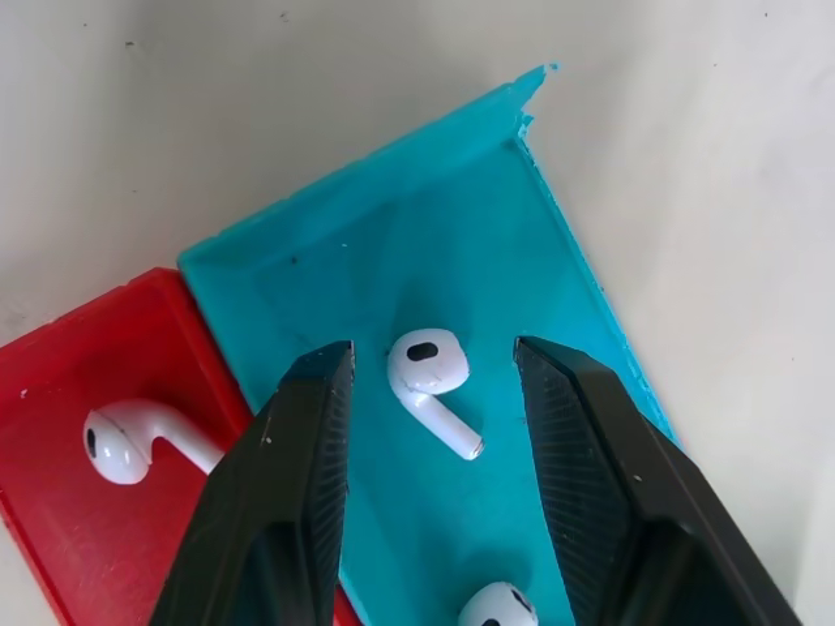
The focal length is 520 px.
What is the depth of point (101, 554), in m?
0.129
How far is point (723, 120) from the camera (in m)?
0.132
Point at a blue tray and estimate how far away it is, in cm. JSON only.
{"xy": [522, 274], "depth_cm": 12.7}
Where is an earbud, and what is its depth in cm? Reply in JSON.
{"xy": [431, 376], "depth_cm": 12.0}
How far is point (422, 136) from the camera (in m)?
0.103
